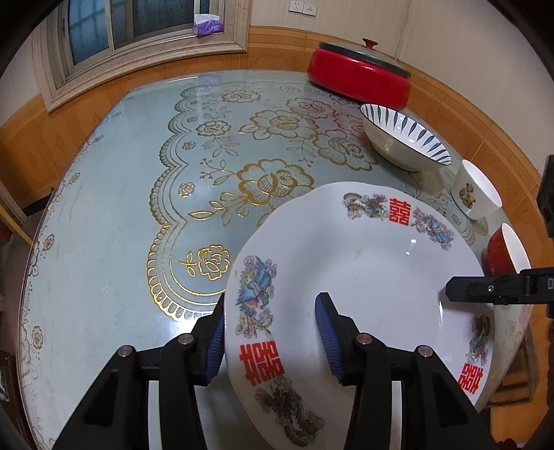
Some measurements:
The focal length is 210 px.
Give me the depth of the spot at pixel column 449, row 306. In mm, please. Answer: Approximately 121 mm.
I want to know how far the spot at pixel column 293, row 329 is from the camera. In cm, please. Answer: Approximately 11.4 cm.
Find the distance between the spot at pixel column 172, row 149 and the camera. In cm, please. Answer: Approximately 25.0 cm.
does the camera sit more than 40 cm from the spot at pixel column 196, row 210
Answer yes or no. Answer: No.
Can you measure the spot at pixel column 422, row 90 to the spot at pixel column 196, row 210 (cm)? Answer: Approximately 162.1 cm.
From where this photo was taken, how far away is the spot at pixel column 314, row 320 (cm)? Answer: Approximately 12.4 cm.
